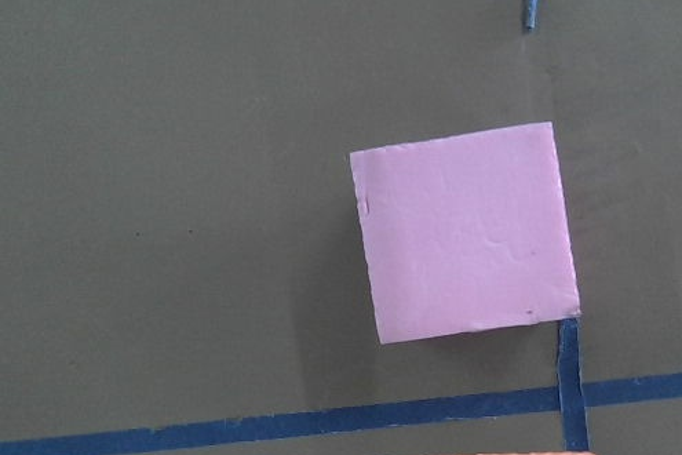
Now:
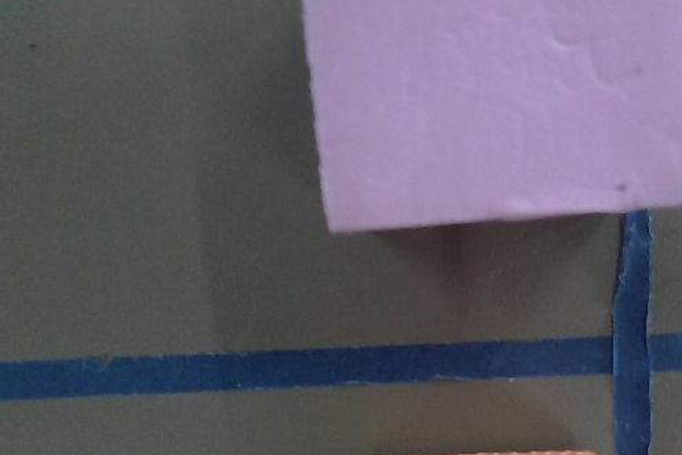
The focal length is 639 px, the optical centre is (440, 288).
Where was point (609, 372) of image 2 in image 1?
[558, 410]
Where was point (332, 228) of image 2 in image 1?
[382, 342]
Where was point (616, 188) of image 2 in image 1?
[527, 312]
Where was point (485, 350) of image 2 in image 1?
[477, 400]
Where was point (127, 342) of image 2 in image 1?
[251, 408]
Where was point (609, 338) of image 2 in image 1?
[556, 387]
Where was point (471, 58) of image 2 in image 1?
[448, 253]
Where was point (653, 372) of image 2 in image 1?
[587, 408]
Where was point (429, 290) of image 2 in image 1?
[438, 363]
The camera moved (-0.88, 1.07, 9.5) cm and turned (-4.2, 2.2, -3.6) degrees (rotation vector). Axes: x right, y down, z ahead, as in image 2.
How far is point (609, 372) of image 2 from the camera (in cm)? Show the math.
Match in image 1: (558, 410)
Lens distortion: small
With the camera's turn undone = (558, 410) rotated by (4.2, -2.2, 3.6) degrees = (525, 368)
Parallax in x = 525 - 609 = -84 px
Pixels from centre = 525 - 440 = 85 px
Depth = (focal length × move right - pixels from centre × move ahead) / parallax = (639 × (-0.88) - 85 × 9.5) / (-84) = (-562.32 - 807.5) / (-84) = -1369.82 / (-84) = 16.3 cm
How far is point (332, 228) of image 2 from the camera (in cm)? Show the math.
Match in image 1: (382, 342)
Lens distortion: small
With the camera's turn undone = (382, 342) rotated by (4.2, -2.2, 3.6) degrees = (356, 291)
Parallax in y = 291 - 228 = 63 px
Pixels from centre = 291 - 288 = 3 px
Depth = (focal length × move down - pixels from centre × move ahead) / parallax = (639 × 1.07 - 3 × 9.5) / 63 = (683.73 - 28.5) / 63 = 655.23 / 63 = 10.4 cm
